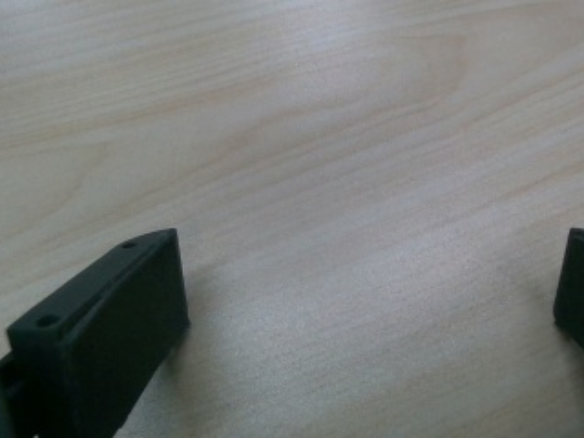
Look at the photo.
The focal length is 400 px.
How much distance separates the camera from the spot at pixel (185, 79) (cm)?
14.0 centimetres
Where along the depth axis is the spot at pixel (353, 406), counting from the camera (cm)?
8.8 centimetres
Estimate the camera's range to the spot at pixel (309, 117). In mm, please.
128 millimetres
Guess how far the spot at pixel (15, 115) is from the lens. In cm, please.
13.7 centimetres
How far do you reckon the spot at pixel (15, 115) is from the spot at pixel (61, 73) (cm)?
2.1 centimetres
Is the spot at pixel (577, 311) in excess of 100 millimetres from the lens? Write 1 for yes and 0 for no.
0
